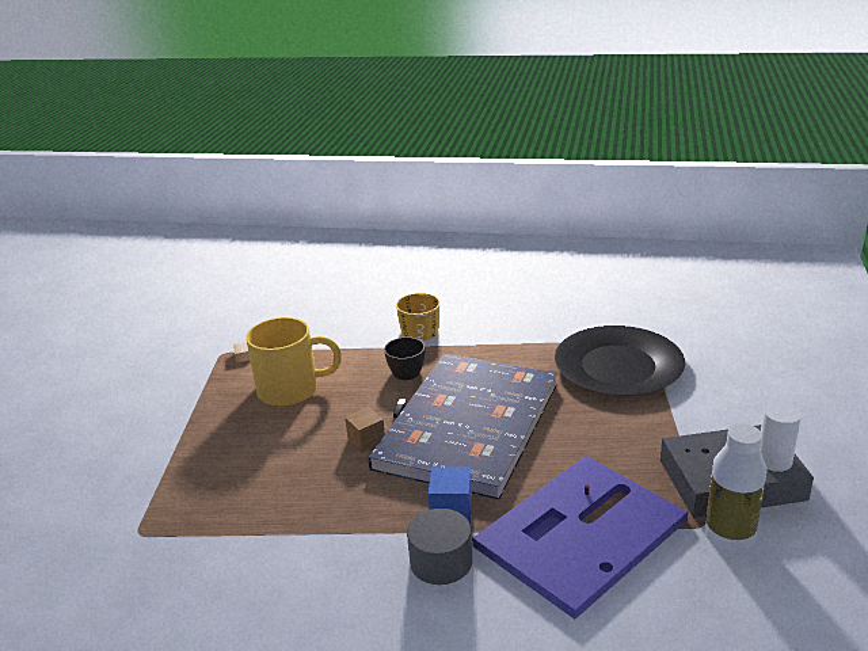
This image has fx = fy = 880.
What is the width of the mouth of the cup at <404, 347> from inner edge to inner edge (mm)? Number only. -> 50
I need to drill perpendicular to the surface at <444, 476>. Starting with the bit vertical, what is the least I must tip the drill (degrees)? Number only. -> 0
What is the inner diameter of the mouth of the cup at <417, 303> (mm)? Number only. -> 58
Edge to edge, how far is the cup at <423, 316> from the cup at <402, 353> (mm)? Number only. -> 50
